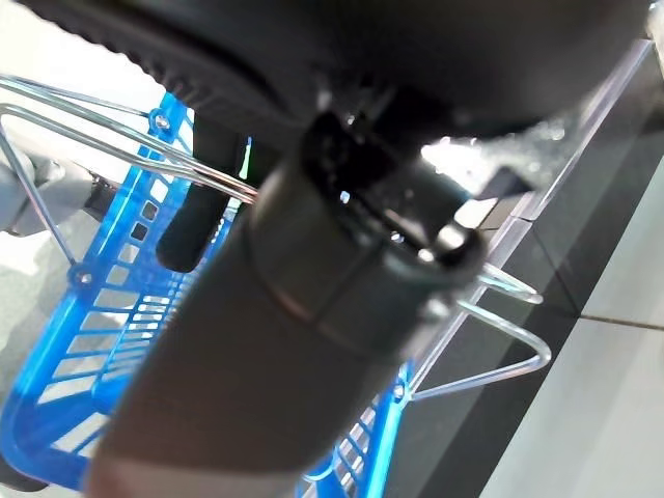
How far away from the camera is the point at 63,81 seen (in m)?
0.437

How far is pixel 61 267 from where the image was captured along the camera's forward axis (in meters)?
0.410

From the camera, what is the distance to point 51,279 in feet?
1.326

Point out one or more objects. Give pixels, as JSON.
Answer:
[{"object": "wire handle", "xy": [214, 180]}]

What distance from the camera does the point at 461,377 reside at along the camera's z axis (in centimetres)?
55.5

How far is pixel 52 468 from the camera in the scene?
0.657ft

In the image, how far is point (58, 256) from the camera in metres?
0.407
